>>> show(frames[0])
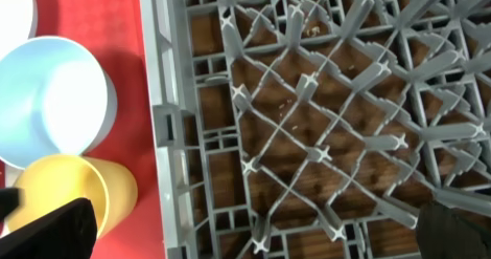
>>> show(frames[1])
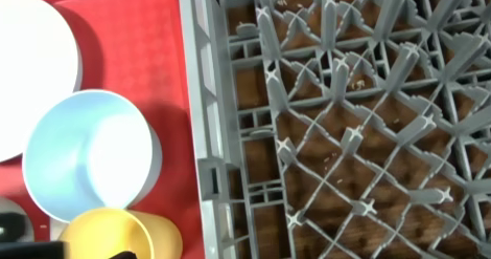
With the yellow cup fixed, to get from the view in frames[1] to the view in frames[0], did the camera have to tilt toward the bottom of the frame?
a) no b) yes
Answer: b
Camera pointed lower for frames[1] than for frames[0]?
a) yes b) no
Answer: b
